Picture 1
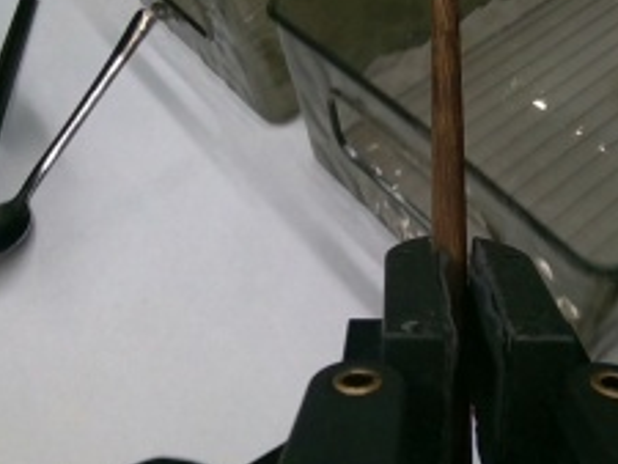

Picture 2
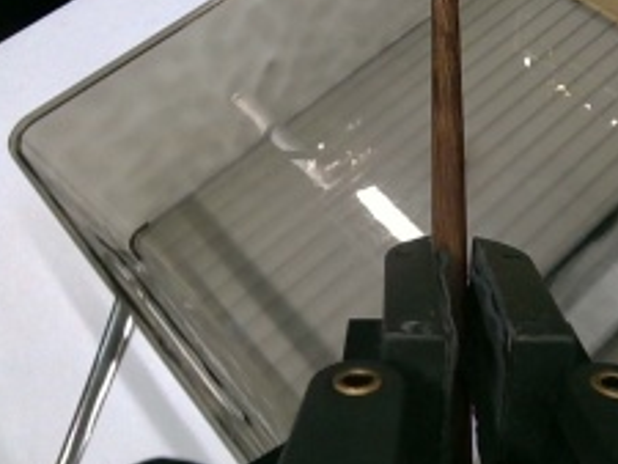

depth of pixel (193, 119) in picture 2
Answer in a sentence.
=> Pixel (193, 119) in picture 2 sits 25.2 centimeters from the camera.
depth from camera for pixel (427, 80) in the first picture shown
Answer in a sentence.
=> The z-distance from the camera to pixel (427, 80) in the first picture shown is 28.4 centimeters.
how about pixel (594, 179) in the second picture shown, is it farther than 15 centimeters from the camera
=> Yes
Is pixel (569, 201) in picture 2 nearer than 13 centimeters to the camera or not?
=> No
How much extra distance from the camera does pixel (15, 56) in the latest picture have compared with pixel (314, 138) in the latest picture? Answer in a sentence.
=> How much farther pixel (15, 56) in the latest picture is than pixel (314, 138) in the latest picture from the camera: 7.0 centimeters.
